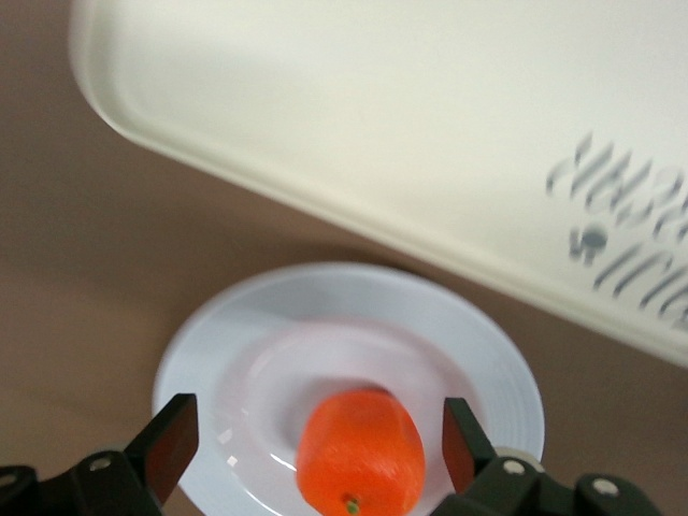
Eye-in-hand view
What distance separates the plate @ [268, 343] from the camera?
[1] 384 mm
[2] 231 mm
[2] 231 mm
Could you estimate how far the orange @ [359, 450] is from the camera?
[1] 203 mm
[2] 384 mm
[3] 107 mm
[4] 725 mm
[1] 203 mm
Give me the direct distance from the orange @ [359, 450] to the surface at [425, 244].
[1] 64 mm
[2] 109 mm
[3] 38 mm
[2] 109 mm
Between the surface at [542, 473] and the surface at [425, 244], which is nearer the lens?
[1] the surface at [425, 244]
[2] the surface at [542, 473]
[2] the surface at [542, 473]
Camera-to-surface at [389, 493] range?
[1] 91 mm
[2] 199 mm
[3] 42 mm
[2] 199 mm
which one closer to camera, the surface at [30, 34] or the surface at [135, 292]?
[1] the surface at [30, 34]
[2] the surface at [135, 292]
[1] the surface at [30, 34]
